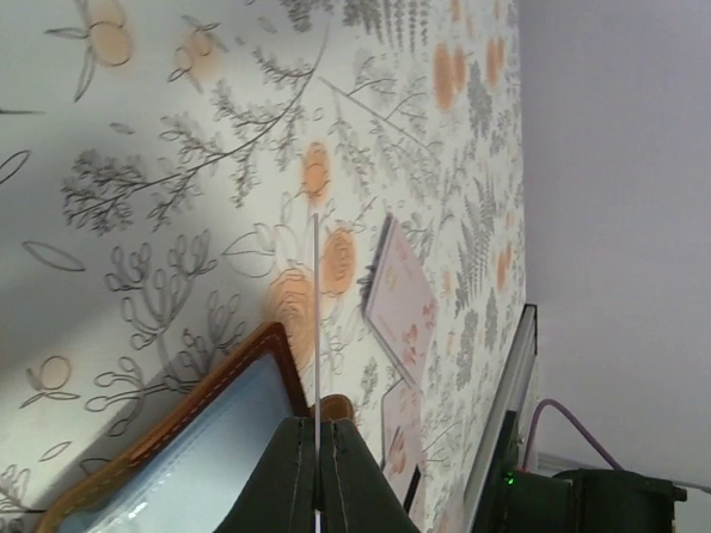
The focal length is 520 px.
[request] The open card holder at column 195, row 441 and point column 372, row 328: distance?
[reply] 12.0 cm
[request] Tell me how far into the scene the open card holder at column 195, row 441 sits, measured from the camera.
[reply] 13.0 cm
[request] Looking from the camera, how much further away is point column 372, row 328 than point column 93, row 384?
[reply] 13.2 cm
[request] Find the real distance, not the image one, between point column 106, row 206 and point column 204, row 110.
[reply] 4.1 cm
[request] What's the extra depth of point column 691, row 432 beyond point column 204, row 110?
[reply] 60.9 cm
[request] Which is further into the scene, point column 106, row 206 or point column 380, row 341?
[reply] Point column 380, row 341
